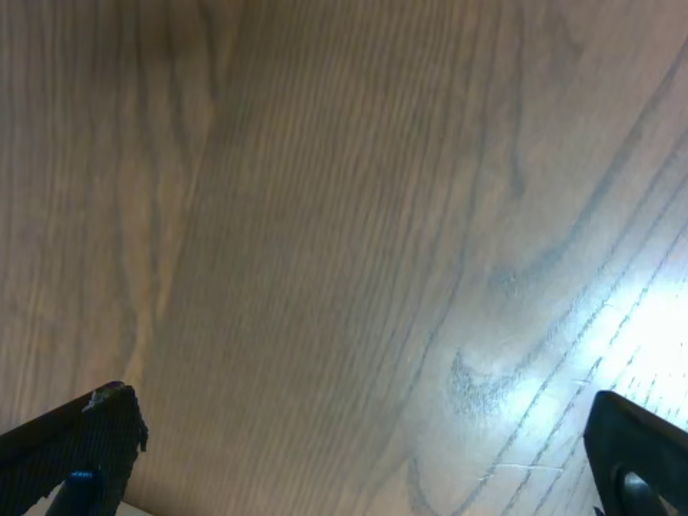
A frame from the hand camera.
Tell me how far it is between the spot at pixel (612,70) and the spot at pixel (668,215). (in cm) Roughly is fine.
~8 cm
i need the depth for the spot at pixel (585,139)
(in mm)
~243 mm
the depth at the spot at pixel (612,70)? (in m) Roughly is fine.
~0.23 m
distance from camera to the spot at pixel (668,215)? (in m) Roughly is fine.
~0.25 m
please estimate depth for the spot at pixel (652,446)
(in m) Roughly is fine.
~0.07 m
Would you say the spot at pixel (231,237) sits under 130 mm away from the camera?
no
